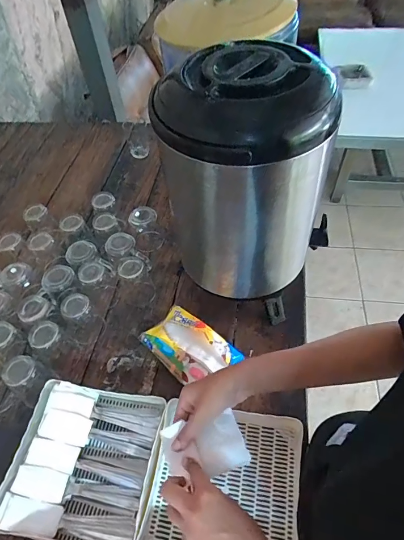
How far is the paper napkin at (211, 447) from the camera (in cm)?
42.8
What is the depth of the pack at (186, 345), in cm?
65.0
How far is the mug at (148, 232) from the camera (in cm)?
82.5
